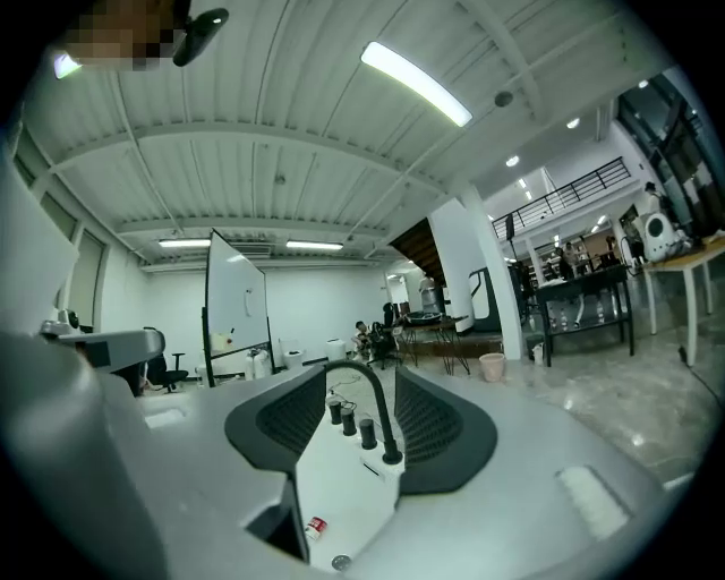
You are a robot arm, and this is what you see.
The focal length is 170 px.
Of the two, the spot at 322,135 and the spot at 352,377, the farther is the spot at 352,377.
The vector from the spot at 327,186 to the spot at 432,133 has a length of 155 cm.
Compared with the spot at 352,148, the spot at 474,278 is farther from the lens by 100 cm.
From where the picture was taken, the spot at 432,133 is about 153 cm away.
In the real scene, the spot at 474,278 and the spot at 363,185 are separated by 238 cm, point to point.
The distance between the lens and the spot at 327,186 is 226 cm.
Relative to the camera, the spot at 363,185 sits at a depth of 236 cm.
